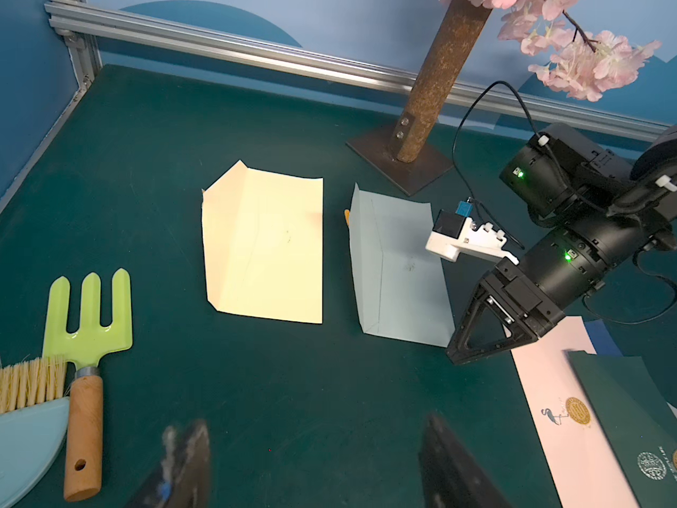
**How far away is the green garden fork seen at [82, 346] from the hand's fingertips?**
Around 30.8 centimeters to the green garden fork seen at [82, 346].

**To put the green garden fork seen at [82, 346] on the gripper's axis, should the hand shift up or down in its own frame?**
For pointing at the green garden fork seen at [82, 346], the required vertical shift in the gripper's frame is down.

